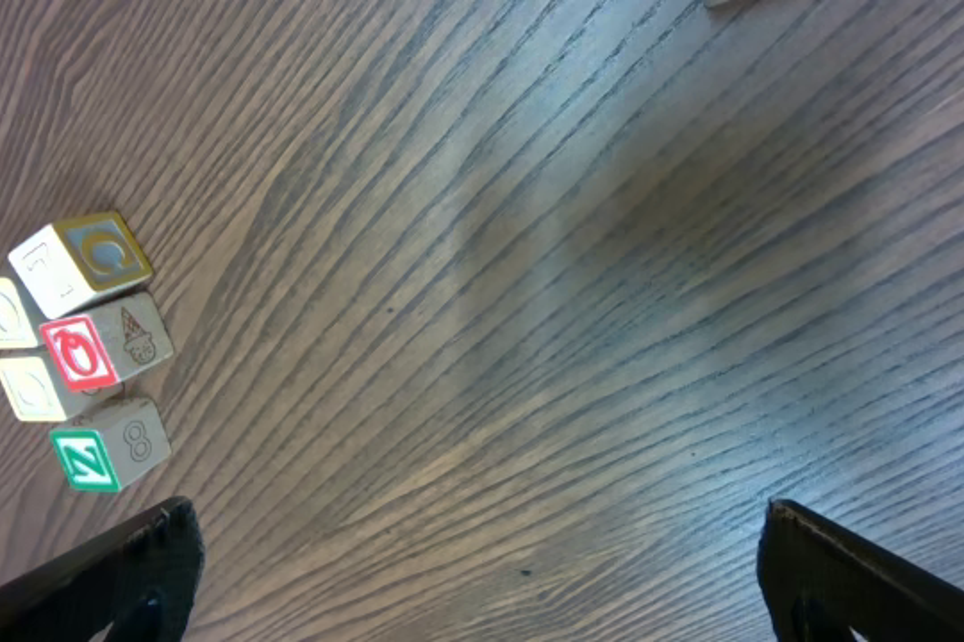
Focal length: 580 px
A card covers exactly one half of the image, left or right. Which half must it be if the pale block located at (111, 443) is hidden? Format: JSON
Answer: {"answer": "left"}
A scanner reads this picture one horizontal line at a time, beginning with the top line. Which of the pale block located at (111, 443) or the cream hammer-picture cube located at (79, 261) does it reach first? Format: JSON
Answer: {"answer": "the cream hammer-picture cube"}
